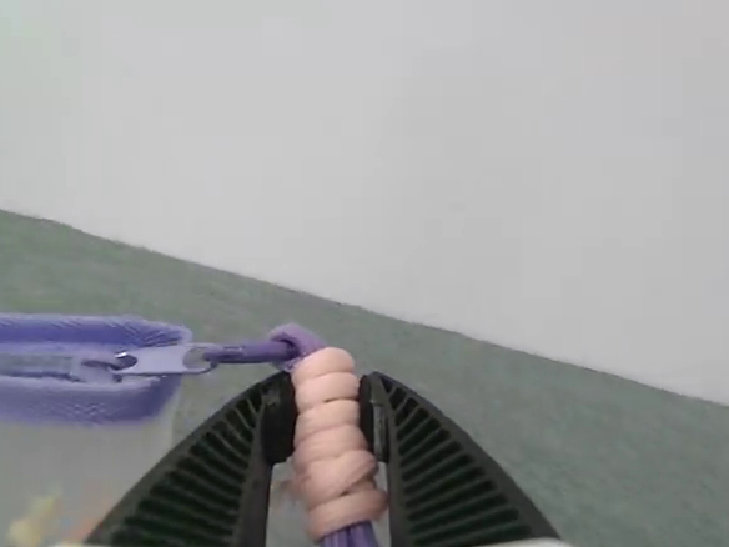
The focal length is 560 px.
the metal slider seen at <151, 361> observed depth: 15 cm
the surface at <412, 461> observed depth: 10 cm
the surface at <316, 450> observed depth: 11 cm
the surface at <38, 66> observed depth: 51 cm
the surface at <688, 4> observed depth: 45 cm
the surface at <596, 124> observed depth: 49 cm
